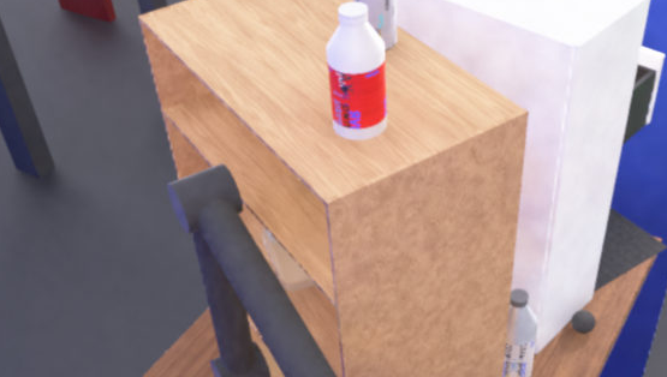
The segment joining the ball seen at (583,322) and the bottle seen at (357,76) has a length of 3 ft.
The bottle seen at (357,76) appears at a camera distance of 3 ft.
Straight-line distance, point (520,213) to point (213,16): 2 ft.
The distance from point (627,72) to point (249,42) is 2 ft.
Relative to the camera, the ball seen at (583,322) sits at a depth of 5 ft.
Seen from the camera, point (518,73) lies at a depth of 4 ft.
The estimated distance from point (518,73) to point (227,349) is 2 ft.
